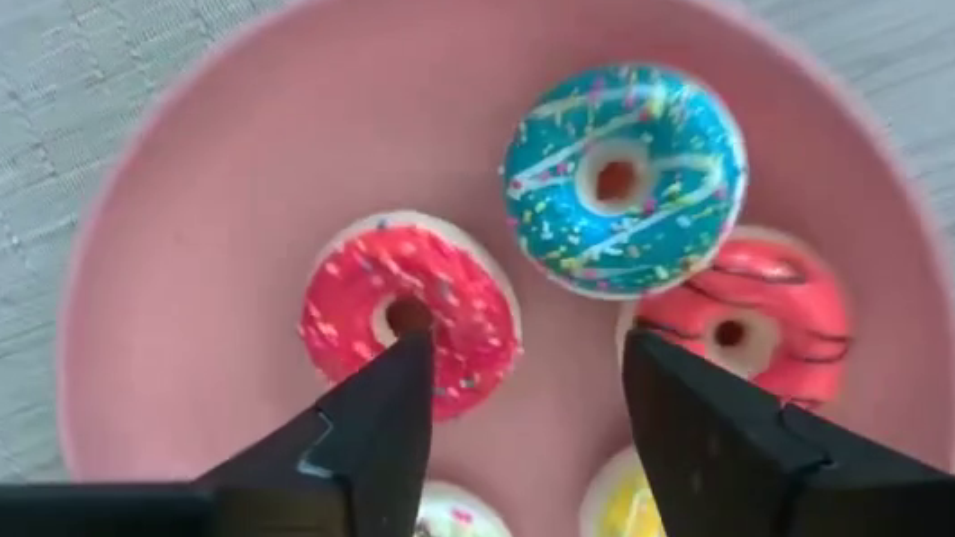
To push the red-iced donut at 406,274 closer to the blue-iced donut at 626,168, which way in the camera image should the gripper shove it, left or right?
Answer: right
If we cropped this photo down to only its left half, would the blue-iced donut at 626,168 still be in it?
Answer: no
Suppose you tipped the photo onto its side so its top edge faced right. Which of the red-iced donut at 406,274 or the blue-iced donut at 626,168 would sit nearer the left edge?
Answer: the red-iced donut
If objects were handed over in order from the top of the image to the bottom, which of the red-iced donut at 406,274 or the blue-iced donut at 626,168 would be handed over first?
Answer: the blue-iced donut
